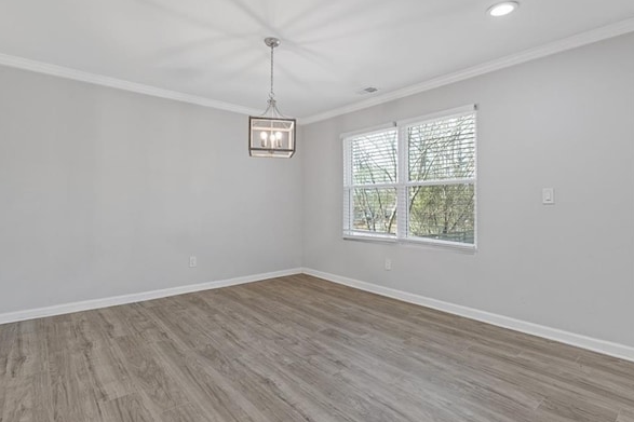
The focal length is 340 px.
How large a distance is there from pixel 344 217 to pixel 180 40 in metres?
2.96

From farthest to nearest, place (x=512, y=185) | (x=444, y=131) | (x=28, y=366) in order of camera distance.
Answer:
(x=444, y=131) → (x=512, y=185) → (x=28, y=366)

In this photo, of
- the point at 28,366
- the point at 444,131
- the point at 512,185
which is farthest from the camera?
the point at 444,131

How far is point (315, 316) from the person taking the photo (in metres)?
3.52

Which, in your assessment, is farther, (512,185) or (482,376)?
(512,185)

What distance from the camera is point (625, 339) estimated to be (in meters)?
2.55

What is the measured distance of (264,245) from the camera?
513 centimetres

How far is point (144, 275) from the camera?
4059 millimetres

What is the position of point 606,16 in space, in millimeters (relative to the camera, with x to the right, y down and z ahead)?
(2098, -1409, 2446)

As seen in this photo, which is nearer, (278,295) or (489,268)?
(489,268)

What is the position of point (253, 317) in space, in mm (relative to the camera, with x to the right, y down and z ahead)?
(-648, 1088, 3472)

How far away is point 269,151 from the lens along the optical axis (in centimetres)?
283

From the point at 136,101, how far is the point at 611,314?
502 cm

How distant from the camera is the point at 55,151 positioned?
3.48 m

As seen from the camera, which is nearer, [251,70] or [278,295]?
[251,70]

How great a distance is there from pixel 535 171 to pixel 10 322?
507 centimetres

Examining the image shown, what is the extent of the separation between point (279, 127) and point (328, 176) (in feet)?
7.62

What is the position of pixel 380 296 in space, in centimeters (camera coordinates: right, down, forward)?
(80, 107, 427)

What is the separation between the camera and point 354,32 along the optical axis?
270cm

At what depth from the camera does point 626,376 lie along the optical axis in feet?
7.53

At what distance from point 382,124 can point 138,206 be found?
10.2 ft

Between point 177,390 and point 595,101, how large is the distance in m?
3.70

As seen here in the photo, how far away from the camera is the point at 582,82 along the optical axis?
273cm
